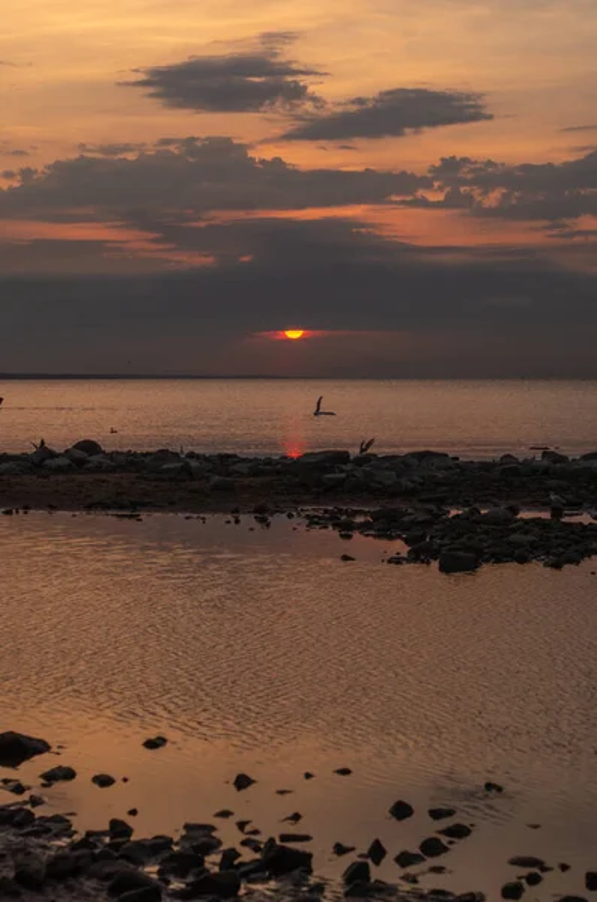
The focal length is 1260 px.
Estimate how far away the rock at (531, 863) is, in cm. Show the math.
Endpoints: (508, 860), (549, 868)
Actual span ≈ 36.9 cm
Span in the image = √((549 − 508)² + (868 − 860)²) = 42 px
Depth = focal length × actual span / span in the image = 1260 × 36.9 / 42 = 1107.0 cm
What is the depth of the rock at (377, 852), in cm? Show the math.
Endpoints: (382, 844), (370, 861)
Actual span ≈ 18.5 cm
Span in the image = √((382 − 370)² + (861 − 844)²) = 21 px
Depth = focal length × actual span / span in the image = 1260 × 18.5 / 21 = 1110.0 cm
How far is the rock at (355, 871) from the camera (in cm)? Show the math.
Endpoints: (342, 875), (371, 875)
Actual span ≈ 23.4 cm
Span in the image = 371 − 342 = 29 px
Depth = focal length × actual span / span in the image = 1260 × 23.4 / 29 = 1016.7 cm
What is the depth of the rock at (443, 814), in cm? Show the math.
Endpoints: (428, 815), (455, 812)
Actual span ≈ 26.4 cm
Span in the image = √((455 − 428)² + (815 − 812)²) = 27 px
Depth = focal length × actual span / span in the image = 1260 × 26.4 / 27 = 1232.0 cm
